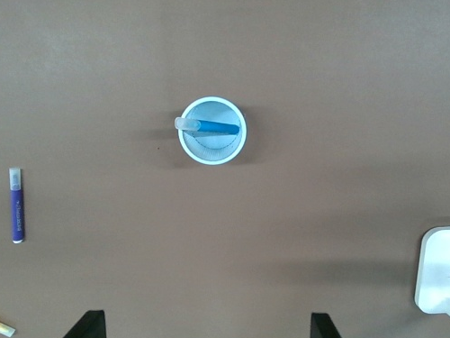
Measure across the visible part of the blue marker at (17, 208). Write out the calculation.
Actual span ≈ 13.1 cm
Edge pixels: (15, 167), (19, 242)
Apparent span = √((19 − 15)² + (242 − 167)²) = 75 px
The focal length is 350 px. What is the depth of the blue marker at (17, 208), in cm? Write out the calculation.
Distance from the camera = focal length × actual span ÷ apparent span = 350 × 13.1 ÷ 75 = 61.1 cm
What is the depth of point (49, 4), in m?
0.50
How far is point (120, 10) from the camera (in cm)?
50.7
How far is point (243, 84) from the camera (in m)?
0.54
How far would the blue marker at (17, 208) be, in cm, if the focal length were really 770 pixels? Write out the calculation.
Distance from the camera = focal length × actual span ÷ apparent span = 770 × 13.1 ÷ 75 = 134.5 cm
